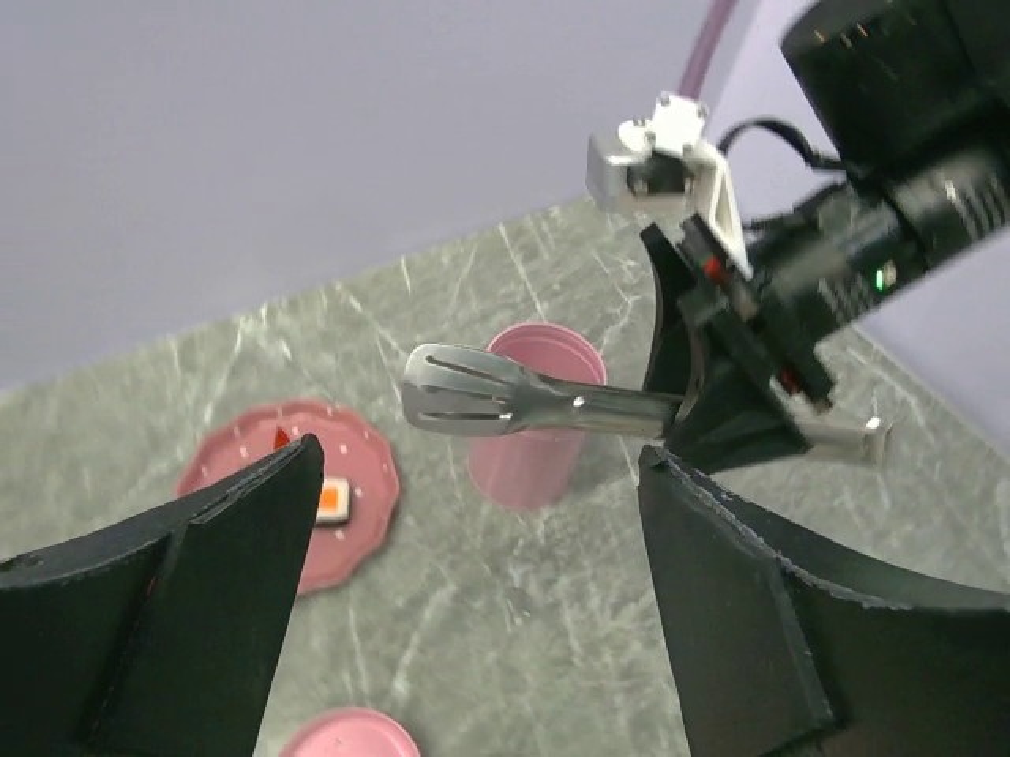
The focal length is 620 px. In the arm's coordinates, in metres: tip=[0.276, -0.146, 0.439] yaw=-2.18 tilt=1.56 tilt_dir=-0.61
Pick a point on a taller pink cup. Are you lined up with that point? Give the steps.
Taller pink cup: at (521, 469)
Where the gripper would land, going straight down: (436, 742)
Gap right in the image ≈ 0.057 m
Gap up in the image ≈ 0.202 m
Image right, in the arm's axes = (cos(yaw), sin(yaw)) = (cos(-2.18), sin(-2.18)) = (-0.572, -0.820)
Image up, in the arm's axes = (-sin(yaw), cos(yaw)) = (0.820, -0.572)
Move = gap right × image right + gap up × image up = 0.057 × (-0.572, -0.820) + 0.202 × (0.820, -0.572) = (0.133, -0.162) m
New position = tip + move = (0.276, -0.146) + (0.133, -0.162) = (0.409, -0.308) m
Length of the move = √(0.133² + (-0.162)²) = 0.210 m
Lined up (within 0.02 m)? 0.210 ≥ 0.02, so no
